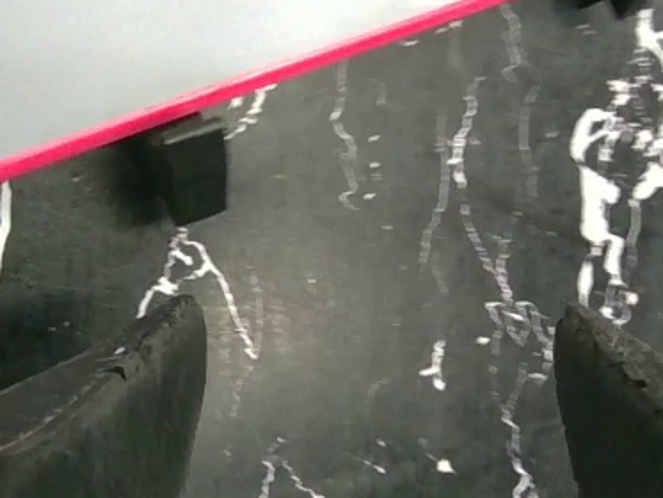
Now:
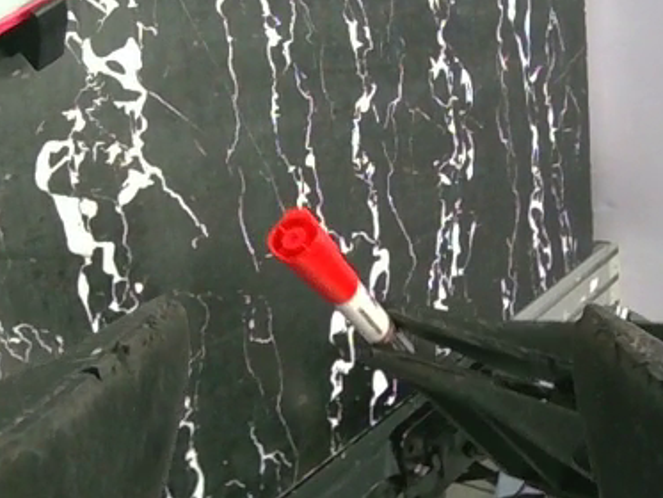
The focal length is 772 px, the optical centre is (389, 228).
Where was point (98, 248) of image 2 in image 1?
[608, 240]
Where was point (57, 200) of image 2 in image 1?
[585, 174]
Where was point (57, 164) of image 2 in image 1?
[594, 135]
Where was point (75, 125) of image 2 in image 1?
[617, 98]
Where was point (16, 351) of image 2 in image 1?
[514, 330]
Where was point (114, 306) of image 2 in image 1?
[607, 312]
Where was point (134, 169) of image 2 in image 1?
[656, 164]
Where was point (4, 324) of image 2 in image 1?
[512, 296]
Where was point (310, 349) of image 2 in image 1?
out of view
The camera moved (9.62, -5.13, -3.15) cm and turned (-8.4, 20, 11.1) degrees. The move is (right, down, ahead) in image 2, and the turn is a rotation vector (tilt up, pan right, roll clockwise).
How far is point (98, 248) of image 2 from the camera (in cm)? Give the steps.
In image 1: (608, 240)
Lens distortion: small
With the camera's turn undone = (608, 240) rotated by (8.4, -20, -11.1) degrees = (322, 112)
Disparity in x = 322 - 98 = 224 px
Pixels from centre = 322 - 389 = -67 px
Depth = (focal length * move right - pixels from centre * move ahead) / disparity = (772 * 9.62 - (-67) * (-3.15)) / 224 = (7426.64 - 211.05) / 224 = 7215.59 / 224 = 32.2 cm
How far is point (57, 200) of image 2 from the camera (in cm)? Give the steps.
In image 1: (585, 174)
Lens distortion: small
With the camera's turn undone = (585, 174) rotated by (8.4, -20, -11.1) degrees = (289, 50)
Disparity in x = 289 - 57 = 232 px
Pixels from centre = 289 - 389 = -100 px
Depth = (focal length * move right - pixels from centre * move ahead) / disparity = (772 * 9.62 - (-100) * (-3.15)) / 232 = (7426.64 - 315) / 232 = 7111.64 / 232 = 30.7 cm
